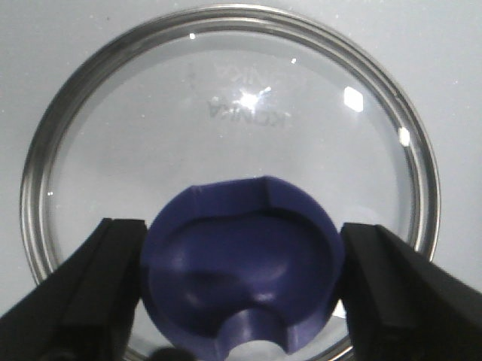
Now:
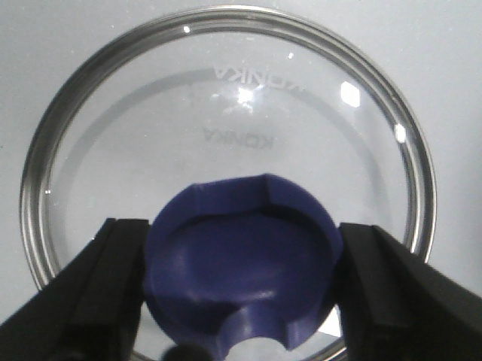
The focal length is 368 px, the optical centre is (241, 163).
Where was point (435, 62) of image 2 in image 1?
[469, 38]
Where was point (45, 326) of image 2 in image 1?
on the gripper
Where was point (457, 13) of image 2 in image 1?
out of view
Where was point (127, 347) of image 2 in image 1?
on the gripper
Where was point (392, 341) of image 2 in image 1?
on the gripper
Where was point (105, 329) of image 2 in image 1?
on the gripper
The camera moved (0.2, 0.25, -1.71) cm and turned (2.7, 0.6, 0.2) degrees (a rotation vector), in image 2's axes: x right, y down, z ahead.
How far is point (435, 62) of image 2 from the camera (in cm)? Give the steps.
In image 1: (469, 38)
Lens distortion: small
With the camera's turn undone = (469, 38) rotated by (-2.7, -0.6, -0.2) degrees = (460, 57)
Parallax in x = 460 - 435 = 25 px
Pixels from centre = 460 - 241 = 219 px
Depth = (focal length * move right - pixels from centre * move ahead) / parallax = (368 * 0.2 - 219 * (-1.71)) / 25 = (73.6 - (-374.49)) / 25 = 448.09 / 25 = 17.9 cm
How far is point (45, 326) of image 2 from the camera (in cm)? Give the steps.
In image 1: it moves with the camera, so can't triangulate
Depth by eye ≈ 6.9 cm
